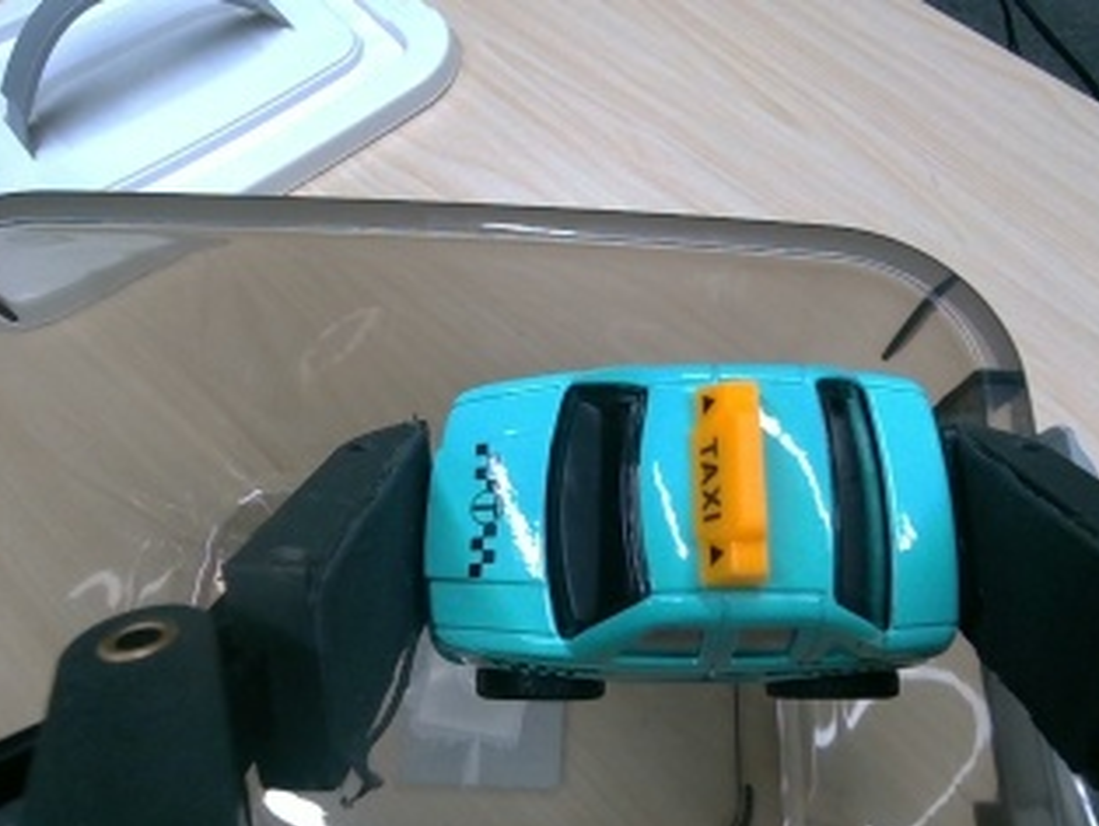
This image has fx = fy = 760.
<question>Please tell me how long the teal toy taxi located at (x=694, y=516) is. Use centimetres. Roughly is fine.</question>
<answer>approximately 6 cm</answer>
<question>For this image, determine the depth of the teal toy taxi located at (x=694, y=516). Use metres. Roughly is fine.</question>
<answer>approximately 0.08 m</answer>
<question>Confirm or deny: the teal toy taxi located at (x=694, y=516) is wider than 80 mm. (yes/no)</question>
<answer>no</answer>
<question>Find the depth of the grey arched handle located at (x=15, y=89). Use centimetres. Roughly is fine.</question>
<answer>approximately 31 cm</answer>
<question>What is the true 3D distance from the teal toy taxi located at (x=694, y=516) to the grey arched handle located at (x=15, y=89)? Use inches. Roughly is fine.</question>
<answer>approximately 15 in</answer>
